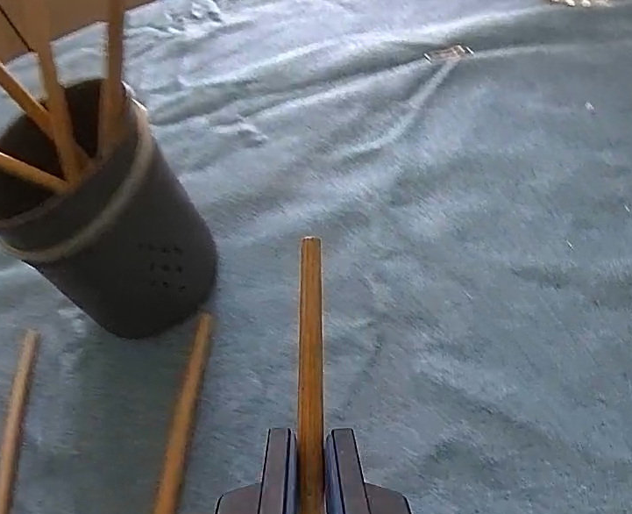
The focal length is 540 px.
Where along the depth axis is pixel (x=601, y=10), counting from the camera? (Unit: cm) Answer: 31.2 cm
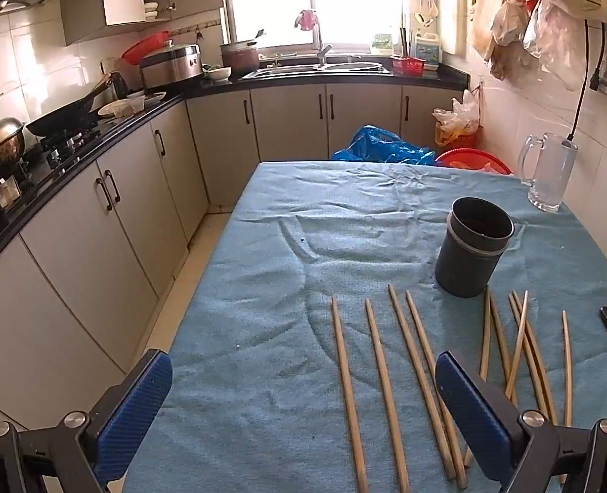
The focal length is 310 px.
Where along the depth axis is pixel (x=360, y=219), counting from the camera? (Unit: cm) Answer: 48.8 cm
